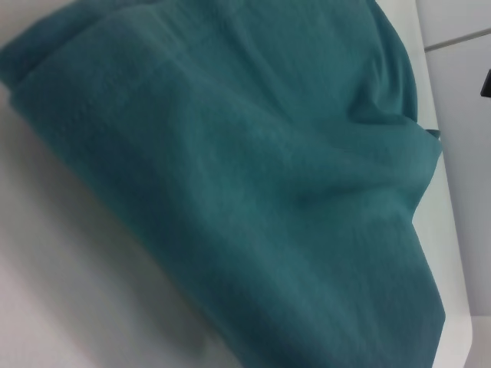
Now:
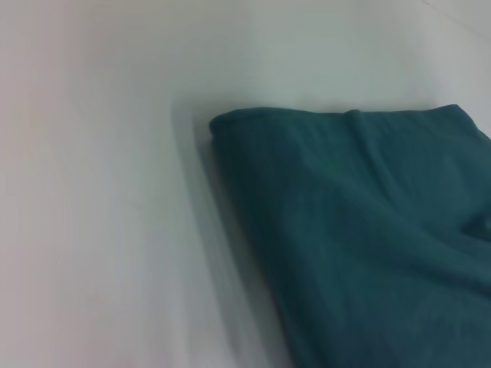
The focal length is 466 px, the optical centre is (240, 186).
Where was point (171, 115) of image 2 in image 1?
out of view
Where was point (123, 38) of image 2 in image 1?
out of view
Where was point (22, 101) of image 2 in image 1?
out of view
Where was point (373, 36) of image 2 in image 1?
out of view
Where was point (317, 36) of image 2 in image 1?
out of view
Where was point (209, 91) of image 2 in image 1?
out of view
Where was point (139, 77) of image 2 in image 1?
out of view
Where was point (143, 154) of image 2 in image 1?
out of view
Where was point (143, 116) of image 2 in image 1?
out of view
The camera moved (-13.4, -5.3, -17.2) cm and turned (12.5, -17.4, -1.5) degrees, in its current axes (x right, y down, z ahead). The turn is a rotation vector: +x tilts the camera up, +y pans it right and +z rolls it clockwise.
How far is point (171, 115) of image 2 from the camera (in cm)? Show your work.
Match in image 1: out of view, so can't triangulate
Estimated depth ~ 24.3 cm
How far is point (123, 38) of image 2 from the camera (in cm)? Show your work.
Match in image 1: out of view, so can't triangulate
Estimated depth ~ 23.7 cm
